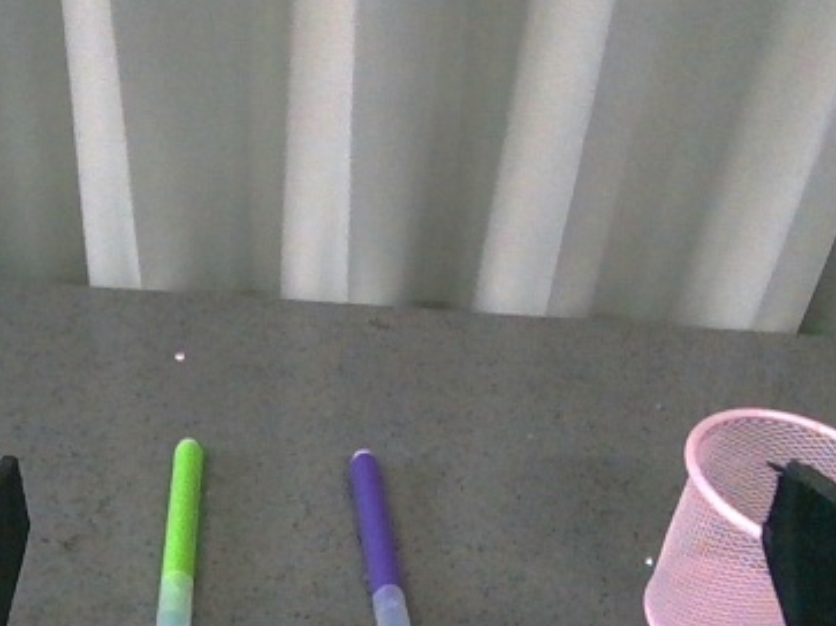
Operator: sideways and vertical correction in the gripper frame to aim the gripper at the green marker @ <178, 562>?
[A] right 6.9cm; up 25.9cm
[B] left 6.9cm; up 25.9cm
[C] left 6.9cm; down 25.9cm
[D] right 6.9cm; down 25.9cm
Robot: [C] left 6.9cm; down 25.9cm
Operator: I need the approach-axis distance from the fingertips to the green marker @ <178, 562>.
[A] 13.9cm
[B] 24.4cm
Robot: [B] 24.4cm
